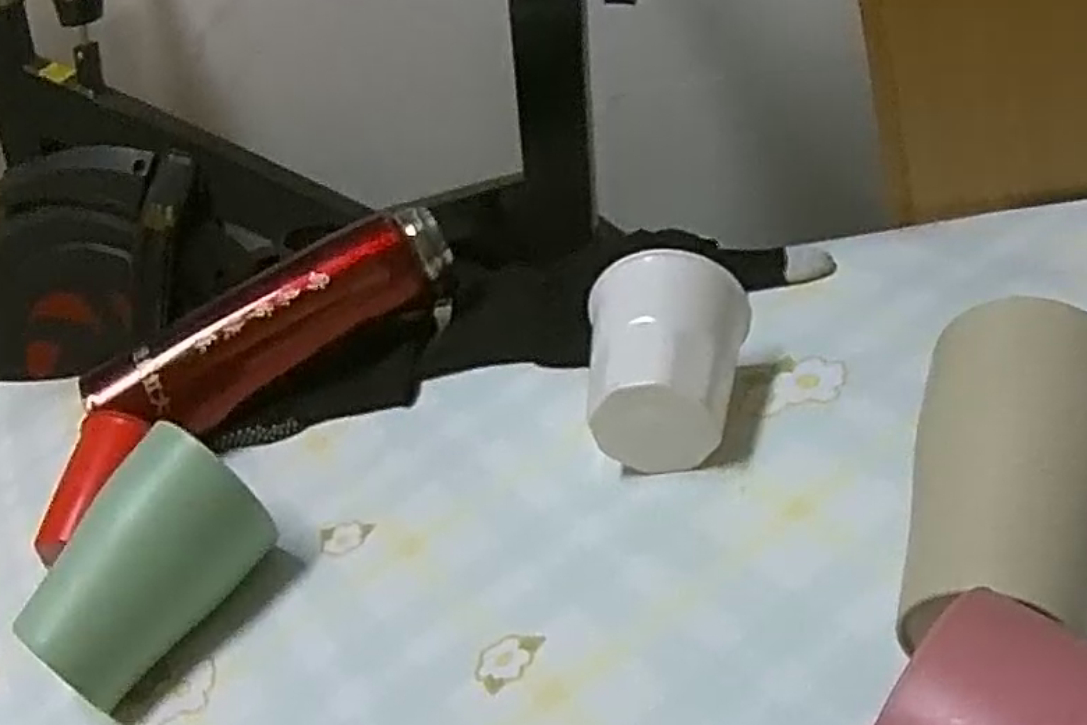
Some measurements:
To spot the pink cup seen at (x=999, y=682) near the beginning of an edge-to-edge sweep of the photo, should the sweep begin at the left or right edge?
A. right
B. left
A

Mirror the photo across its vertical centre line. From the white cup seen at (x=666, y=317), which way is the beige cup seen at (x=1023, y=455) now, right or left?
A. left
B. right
A

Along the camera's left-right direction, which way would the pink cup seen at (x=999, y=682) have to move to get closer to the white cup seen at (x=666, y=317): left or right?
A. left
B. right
A

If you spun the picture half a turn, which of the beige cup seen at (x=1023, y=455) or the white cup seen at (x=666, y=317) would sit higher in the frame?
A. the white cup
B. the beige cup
B

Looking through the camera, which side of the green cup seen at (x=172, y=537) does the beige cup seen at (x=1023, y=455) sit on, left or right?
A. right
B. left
A

